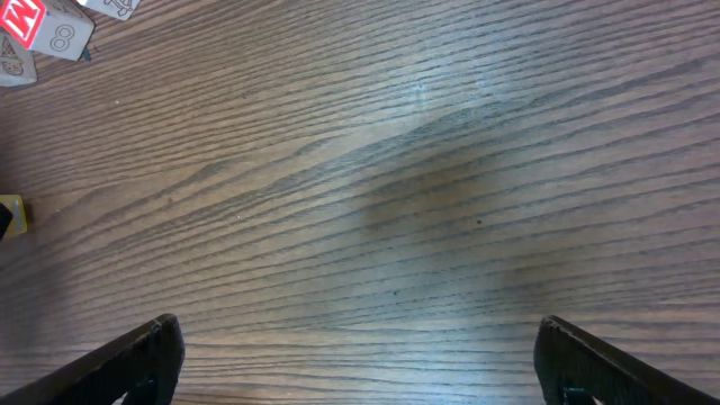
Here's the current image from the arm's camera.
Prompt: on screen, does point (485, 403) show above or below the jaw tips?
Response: below

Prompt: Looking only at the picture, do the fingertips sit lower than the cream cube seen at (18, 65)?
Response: yes

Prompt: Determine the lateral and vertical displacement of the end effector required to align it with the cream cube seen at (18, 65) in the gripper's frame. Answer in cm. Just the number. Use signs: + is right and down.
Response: [-24.1, -5.2]

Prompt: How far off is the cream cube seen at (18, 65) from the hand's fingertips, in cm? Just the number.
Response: 31.7

